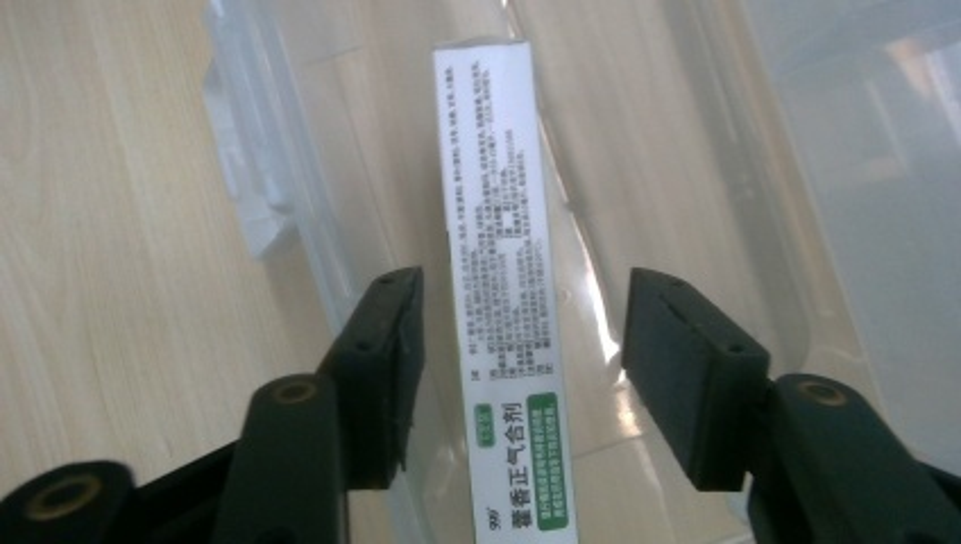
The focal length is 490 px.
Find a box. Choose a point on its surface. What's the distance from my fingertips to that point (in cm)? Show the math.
Where the fingertips would meet: pixel (518, 300), depth: about 11.2 cm
Box: pixel (506, 295), depth: about 13.5 cm
Forward = object depth - fingertip depth = 13.5 - 11.2 = 2.3 cm
Right of the fingertips: about -0.1 cm
Down from the fingertips: about 0.0 cm
Total distance = sqrt(forward^2 + right^2 + down^2) = sqrt(2.3^2 + (-0.1)^2 + 0.0^2) = 2.3 cm
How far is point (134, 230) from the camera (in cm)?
23.0
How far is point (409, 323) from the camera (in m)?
0.088
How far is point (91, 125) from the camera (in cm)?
23.1
